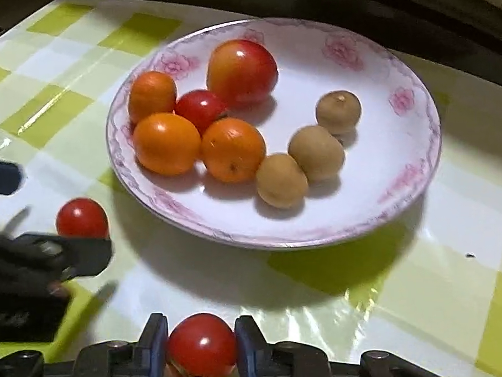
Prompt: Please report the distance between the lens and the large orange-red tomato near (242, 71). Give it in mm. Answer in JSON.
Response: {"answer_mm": 223}

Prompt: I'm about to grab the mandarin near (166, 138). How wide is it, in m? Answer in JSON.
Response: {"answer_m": 0.035}

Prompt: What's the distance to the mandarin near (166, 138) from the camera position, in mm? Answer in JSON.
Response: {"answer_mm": 200}

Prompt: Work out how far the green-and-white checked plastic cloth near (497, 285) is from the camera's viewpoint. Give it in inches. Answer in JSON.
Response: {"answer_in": 6.6}

